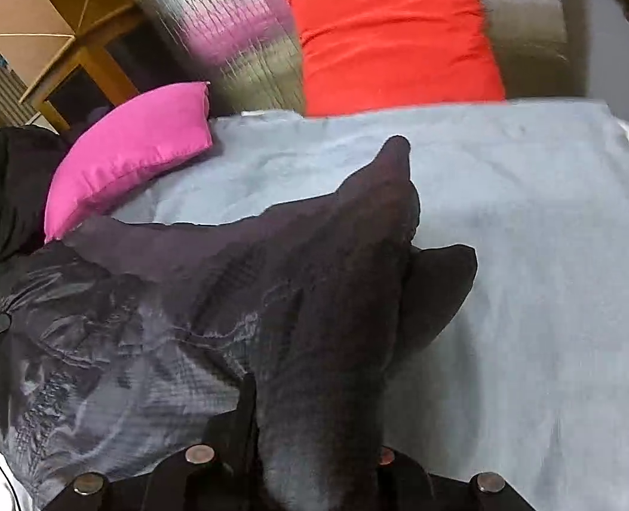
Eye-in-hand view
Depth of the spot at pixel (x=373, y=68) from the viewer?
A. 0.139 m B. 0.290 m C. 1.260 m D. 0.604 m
D
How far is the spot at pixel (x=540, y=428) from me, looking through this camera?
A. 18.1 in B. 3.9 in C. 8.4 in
C
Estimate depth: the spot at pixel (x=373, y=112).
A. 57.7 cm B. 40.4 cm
A
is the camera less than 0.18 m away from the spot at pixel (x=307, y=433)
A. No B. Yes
B
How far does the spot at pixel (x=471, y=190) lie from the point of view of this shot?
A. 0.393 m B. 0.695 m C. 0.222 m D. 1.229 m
A
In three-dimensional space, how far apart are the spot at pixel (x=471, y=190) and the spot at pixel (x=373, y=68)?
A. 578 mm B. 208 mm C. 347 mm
C
